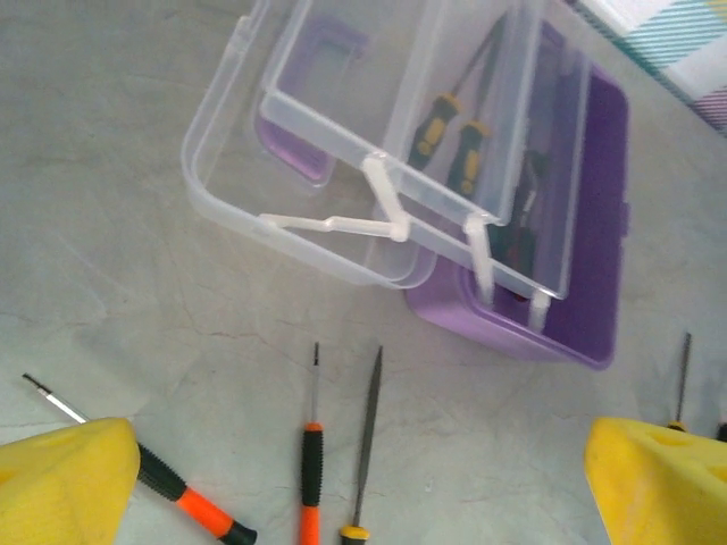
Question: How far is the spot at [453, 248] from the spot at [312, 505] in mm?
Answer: They're about 171 millimetres apart.

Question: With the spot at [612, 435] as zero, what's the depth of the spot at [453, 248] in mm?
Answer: 157 millimetres farther.

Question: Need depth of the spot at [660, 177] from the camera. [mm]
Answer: Maybe 552 millimetres.

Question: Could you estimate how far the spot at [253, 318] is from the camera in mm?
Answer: It's 274 millimetres away.

